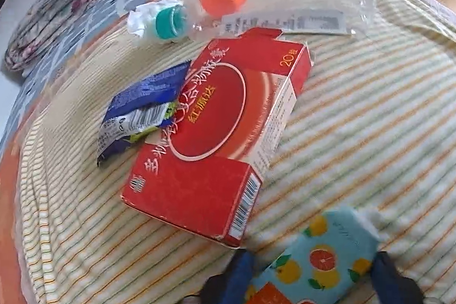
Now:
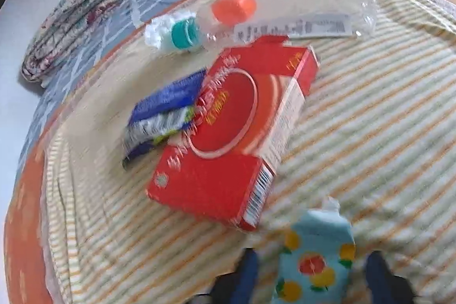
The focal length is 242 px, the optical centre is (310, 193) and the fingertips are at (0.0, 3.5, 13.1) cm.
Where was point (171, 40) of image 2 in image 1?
[154, 29]
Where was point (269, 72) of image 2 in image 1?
[259, 68]
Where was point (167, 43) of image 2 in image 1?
[151, 32]
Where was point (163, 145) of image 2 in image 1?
[140, 144]
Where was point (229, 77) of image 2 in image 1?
[216, 71]
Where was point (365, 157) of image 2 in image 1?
[361, 163]
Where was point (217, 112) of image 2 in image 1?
[200, 109]
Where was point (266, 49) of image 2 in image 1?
[256, 43]
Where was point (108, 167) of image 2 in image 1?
[82, 166]
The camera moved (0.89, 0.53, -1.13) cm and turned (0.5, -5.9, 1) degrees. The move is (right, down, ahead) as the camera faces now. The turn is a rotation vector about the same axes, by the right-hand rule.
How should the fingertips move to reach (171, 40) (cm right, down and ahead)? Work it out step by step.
In image 1: (154, 29)
Lens distortion: too large to triangulate
Depth by eye ≈ 16.9 cm
Right of the camera ≈ -13.4 cm
Down from the camera ≈ -14.6 cm
Offset = (right, down, depth) - fingertips = (-13.4, -14.6, 16.9) - (0.0, 3.5, 13.1) = (-13.4, -18.1, 3.8) cm
Would the fingertips close on that exact spot? no
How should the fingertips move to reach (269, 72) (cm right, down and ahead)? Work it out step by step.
In image 1: (259, 68)
Lens distortion: too large to triangulate
Depth by eye ≈ 14.4 cm
Right of the camera ≈ -2.7 cm
Down from the camera ≈ -8.0 cm
Offset = (right, down, depth) - fingertips = (-2.7, -8.0, 14.4) - (0.0, 3.5, 13.1) = (-2.7, -11.5, 1.3) cm
Would the fingertips close on that exact spot? no
